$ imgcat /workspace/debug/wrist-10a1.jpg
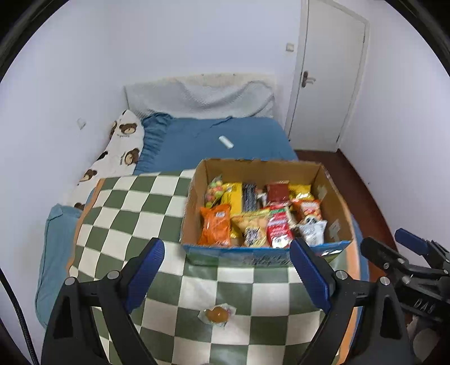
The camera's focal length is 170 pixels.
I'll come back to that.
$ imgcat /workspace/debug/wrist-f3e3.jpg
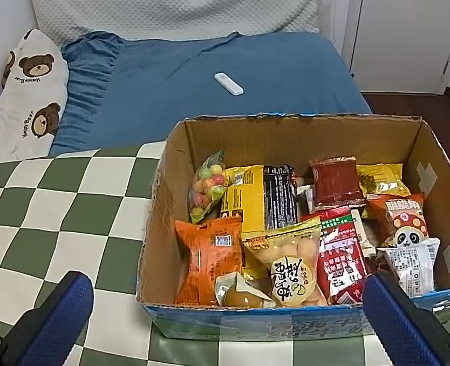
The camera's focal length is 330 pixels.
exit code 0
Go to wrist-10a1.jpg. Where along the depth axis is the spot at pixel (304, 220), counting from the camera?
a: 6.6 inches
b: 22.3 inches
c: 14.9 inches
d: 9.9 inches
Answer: c
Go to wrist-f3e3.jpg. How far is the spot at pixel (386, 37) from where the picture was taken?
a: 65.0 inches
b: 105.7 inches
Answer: a
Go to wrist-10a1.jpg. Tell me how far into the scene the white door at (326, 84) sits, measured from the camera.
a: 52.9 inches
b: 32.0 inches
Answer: a
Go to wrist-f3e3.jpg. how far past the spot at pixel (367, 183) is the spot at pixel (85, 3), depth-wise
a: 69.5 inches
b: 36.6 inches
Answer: b
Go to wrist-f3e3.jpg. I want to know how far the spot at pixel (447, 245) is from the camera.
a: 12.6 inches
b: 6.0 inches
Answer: a
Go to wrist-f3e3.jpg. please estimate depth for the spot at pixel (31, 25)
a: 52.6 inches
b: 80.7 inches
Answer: a
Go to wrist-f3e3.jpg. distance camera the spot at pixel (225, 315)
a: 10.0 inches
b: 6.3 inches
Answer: a
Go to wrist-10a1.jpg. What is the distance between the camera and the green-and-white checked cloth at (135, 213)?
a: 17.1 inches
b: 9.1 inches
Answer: a
